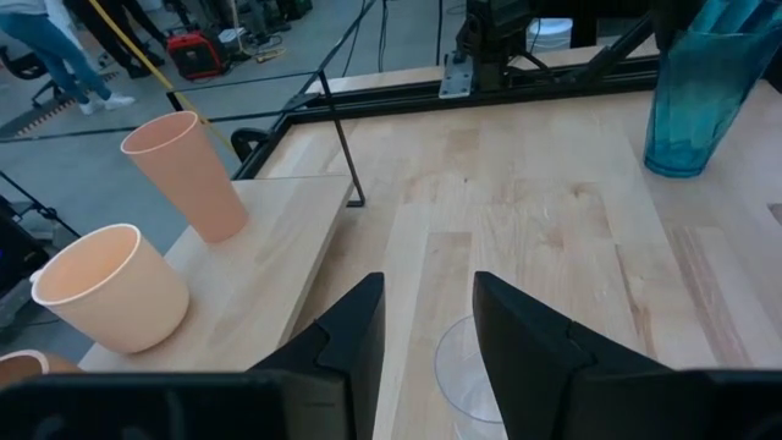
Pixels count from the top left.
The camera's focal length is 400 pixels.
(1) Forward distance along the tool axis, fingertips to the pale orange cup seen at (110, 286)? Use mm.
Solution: Roughly 165 millimeters ahead of the tips.
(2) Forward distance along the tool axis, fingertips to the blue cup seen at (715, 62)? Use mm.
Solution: Roughly 276 millimeters ahead of the tips.
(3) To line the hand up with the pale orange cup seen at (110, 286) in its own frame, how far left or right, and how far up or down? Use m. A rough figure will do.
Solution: The alignment correction needed for the pale orange cup seen at (110, 286) in the gripper's own frame is 0.22 meters left and 0.09 meters down.
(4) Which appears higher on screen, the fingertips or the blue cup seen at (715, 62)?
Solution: In the shot, the blue cup seen at (715, 62) appears higher than the fingertips.
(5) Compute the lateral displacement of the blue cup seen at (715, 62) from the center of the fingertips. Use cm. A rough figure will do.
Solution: For the blue cup seen at (715, 62): 27 centimeters right.
